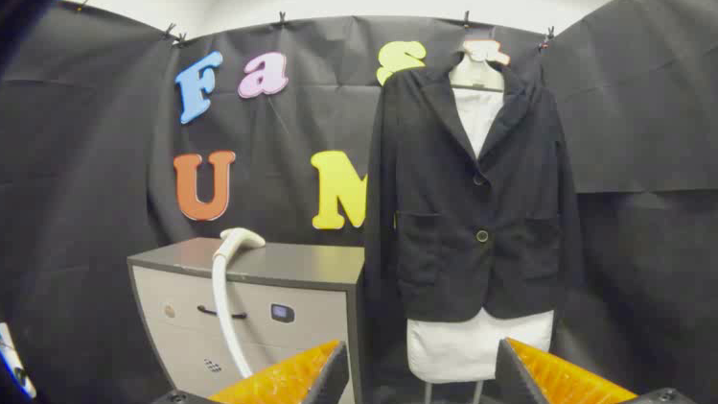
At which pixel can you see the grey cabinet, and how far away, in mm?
[303, 265], 636 mm

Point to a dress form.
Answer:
[477,343]

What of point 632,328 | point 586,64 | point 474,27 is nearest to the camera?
point 632,328

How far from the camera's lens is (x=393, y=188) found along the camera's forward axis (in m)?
0.662

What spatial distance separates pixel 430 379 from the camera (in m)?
0.604

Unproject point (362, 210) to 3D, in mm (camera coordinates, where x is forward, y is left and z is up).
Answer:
(1139, -13, -36)

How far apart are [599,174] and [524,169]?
34.2 cm

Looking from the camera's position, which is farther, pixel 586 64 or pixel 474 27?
pixel 474 27

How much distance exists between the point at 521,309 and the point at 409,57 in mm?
1119

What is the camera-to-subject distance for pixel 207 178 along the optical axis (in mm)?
1200

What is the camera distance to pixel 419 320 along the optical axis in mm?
598

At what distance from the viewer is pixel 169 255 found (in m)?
0.648

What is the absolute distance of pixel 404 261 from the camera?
61.2 centimetres

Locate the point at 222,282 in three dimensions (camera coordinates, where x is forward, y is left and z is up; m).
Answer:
(0.508, 0.257, -0.159)

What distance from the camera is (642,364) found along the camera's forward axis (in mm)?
420

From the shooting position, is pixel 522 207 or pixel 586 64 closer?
pixel 522 207

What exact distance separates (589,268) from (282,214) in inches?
42.90

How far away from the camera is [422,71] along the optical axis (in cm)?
67.5

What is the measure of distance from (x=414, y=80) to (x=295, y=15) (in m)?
0.986
